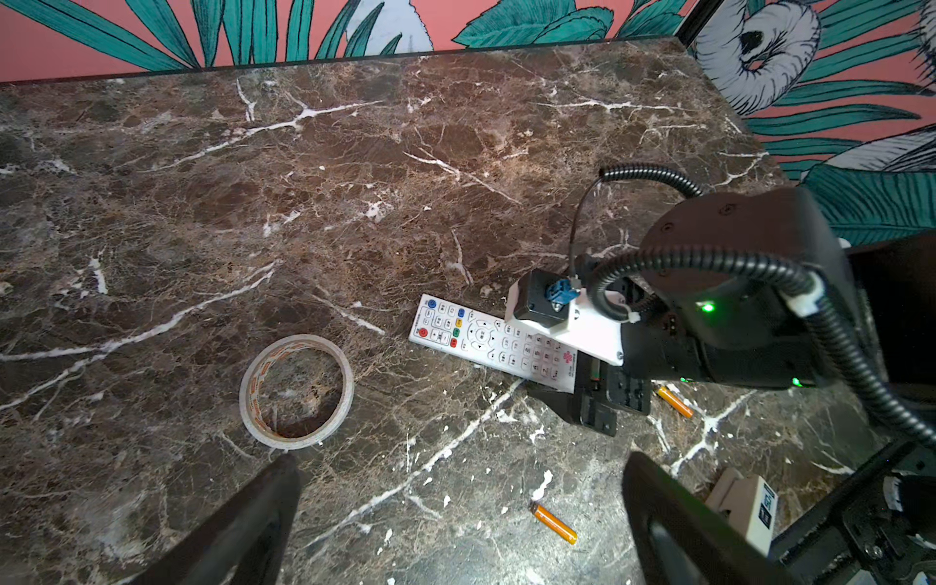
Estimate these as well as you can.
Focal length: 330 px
Q1. Tell me the along-axis distance from the gripper's tips to the remote at pixel (456,330).
1: 81.3cm
2: 42.5cm
3: 22.2cm
4: 11.6cm
A1. 3

Q2. How far off is the white tape roll at pixel (290,344) from the hand's fingertips?
1: 53.4cm
2: 25.7cm
A2. 2

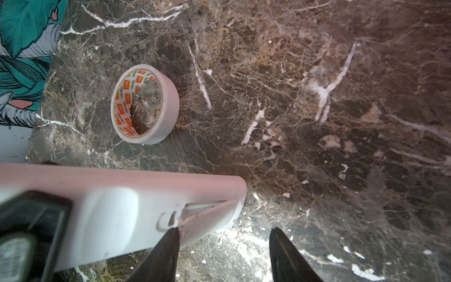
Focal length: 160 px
Q3. Tell me the along-axis distance from the gripper's tips to the white tape roll at pixel (140,73).
1: 59.2cm
2: 114.3cm
3: 15.9cm
4: 30.7cm
A3. 3

